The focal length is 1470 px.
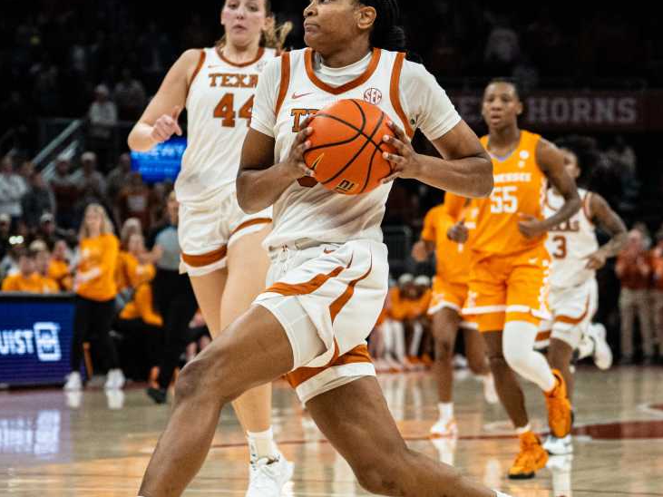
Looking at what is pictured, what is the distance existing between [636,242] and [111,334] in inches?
363

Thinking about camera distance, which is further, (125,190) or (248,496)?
(125,190)

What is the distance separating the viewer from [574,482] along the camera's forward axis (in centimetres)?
791

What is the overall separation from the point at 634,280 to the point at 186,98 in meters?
16.7

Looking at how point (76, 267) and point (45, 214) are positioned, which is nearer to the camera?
point (76, 267)

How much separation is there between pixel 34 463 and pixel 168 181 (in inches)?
567

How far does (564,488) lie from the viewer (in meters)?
7.62

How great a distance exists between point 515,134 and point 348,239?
439 centimetres

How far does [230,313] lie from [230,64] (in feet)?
4.31

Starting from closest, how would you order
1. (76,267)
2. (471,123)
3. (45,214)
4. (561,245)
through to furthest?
1. (561,245)
2. (76,267)
3. (45,214)
4. (471,123)

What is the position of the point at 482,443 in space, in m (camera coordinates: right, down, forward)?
(1.05, 1.35, 10.13)

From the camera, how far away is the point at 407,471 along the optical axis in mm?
4562

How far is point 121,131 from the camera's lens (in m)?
24.7

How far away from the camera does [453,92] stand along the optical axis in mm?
28127

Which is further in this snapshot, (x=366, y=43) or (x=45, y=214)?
(x=45, y=214)

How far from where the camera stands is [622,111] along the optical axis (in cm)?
2834

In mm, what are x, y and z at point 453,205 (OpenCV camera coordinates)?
(831, -292, 9950)

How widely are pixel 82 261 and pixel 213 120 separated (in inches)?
348

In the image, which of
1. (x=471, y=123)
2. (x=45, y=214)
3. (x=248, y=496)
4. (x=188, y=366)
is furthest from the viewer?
(x=471, y=123)

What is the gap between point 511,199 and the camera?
341 inches

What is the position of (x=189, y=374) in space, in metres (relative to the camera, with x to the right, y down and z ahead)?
(-0.42, 0.37, 4.34)

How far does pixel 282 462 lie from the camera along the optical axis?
7.05 metres

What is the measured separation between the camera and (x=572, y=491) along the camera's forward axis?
7.51m
